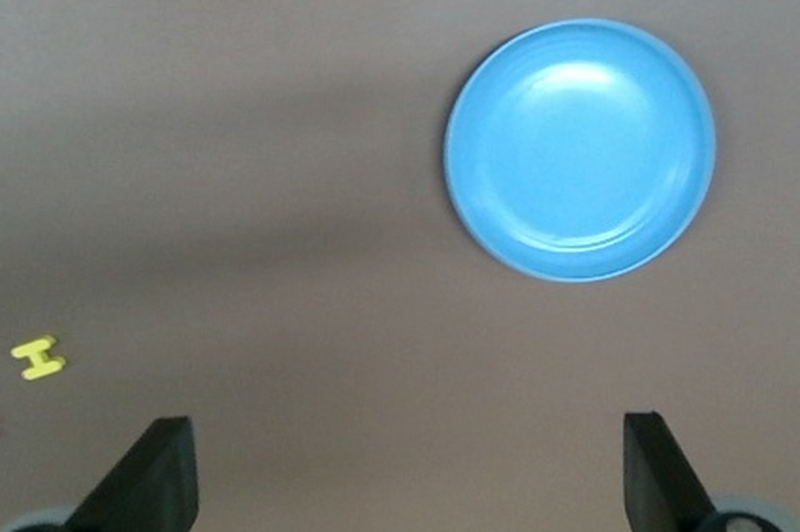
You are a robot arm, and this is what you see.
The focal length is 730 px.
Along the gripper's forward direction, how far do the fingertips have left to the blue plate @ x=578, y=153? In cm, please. 39.9 centimeters.
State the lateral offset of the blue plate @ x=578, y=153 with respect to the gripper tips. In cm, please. Right: 10.6 centimeters.
